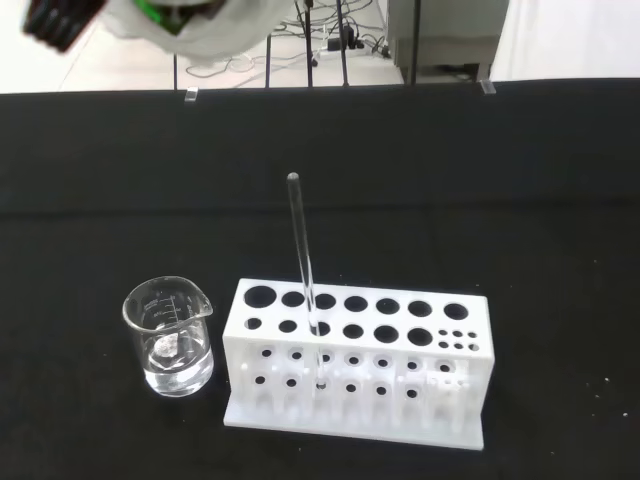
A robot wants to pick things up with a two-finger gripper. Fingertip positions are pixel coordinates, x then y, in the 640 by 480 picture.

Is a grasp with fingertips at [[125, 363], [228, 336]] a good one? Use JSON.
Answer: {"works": false, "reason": "slips"}

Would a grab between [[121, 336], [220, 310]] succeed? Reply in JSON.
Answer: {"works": true}

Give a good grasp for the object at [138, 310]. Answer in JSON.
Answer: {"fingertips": [[120, 338], [220, 310]]}

